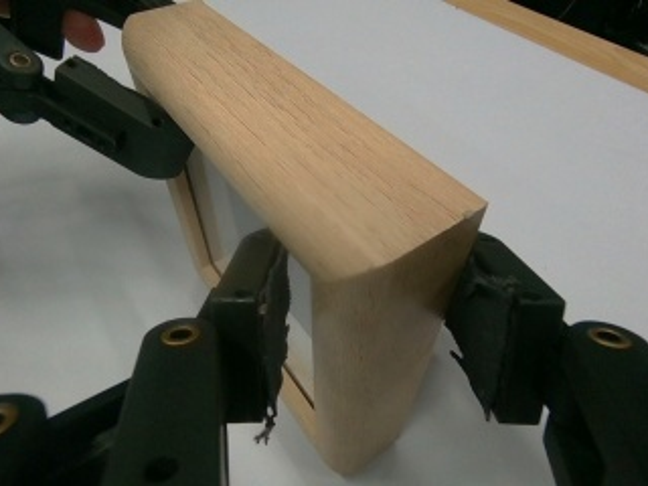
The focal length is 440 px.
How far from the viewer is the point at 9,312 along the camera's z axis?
209 millimetres

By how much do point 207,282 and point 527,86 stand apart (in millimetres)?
277

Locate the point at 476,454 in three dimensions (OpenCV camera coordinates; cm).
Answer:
(5.7, 8.0, 16.5)

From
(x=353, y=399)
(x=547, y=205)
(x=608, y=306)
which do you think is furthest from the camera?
(x=547, y=205)

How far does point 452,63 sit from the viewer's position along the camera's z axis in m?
0.353

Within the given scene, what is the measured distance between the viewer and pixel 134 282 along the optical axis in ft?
0.720

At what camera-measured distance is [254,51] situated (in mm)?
116

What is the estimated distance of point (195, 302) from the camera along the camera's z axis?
21.1 cm

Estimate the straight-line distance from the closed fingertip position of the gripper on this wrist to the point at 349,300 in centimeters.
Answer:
4.0

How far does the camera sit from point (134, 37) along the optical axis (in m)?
0.117

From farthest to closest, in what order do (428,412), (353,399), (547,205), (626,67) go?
(626,67) > (547,205) > (428,412) > (353,399)

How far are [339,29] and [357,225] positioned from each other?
14.74 inches

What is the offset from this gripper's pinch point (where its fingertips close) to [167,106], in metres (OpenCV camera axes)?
(-0.053, -0.045, 0.010)

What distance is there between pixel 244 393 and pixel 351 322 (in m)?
0.022

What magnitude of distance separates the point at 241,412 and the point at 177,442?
27mm

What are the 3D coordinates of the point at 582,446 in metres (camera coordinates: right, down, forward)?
(0.038, 0.030, 0.065)

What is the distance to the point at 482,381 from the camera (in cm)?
8.2

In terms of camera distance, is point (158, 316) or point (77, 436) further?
point (158, 316)

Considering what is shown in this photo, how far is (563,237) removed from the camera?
232 millimetres

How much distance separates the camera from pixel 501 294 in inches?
2.92

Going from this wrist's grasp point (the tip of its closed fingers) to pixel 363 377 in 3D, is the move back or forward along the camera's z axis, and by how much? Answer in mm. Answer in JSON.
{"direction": "back", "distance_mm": 23}

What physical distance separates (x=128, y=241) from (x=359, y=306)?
19.9 centimetres

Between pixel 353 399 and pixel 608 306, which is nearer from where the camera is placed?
pixel 353 399

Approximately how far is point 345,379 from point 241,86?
6.8cm

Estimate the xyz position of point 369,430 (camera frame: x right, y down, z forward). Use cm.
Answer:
(1.3, 5.2, 12.3)

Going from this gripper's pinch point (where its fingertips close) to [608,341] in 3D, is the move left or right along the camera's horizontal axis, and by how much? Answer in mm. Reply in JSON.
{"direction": "right", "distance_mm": 35}

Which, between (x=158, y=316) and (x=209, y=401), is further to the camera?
(x=158, y=316)
